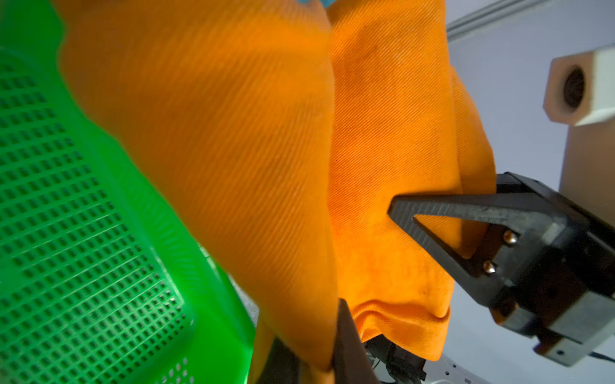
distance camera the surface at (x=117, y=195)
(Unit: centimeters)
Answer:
That's 20.9 cm.
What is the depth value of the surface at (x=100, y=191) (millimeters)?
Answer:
The depth is 203 mm.
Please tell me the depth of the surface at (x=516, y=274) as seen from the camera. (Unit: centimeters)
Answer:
11.4 cm or so.
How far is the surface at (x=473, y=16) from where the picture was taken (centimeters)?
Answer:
58.9 cm.
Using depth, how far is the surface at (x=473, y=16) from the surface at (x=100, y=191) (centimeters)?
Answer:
I get 87.6 cm.
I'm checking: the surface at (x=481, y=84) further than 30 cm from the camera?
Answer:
yes
